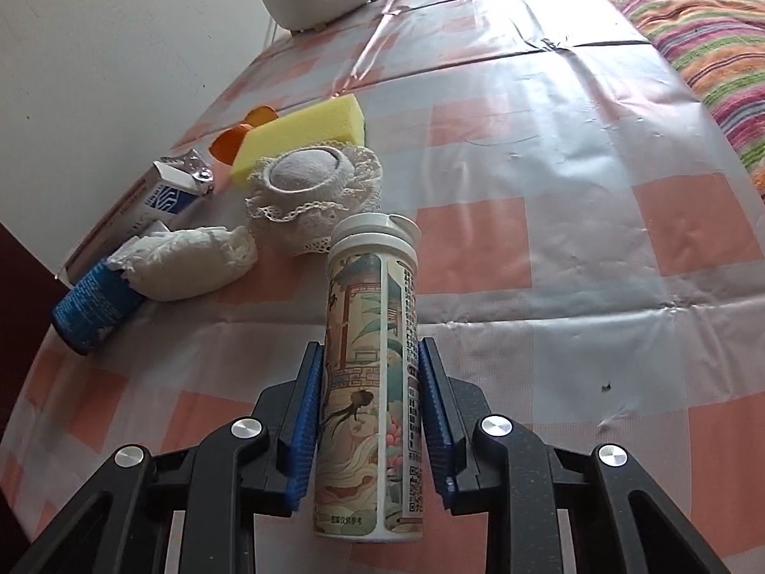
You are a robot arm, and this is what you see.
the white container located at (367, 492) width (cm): 2.6
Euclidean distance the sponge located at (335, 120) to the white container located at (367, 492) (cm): 22.1
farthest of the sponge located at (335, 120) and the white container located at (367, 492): sponge
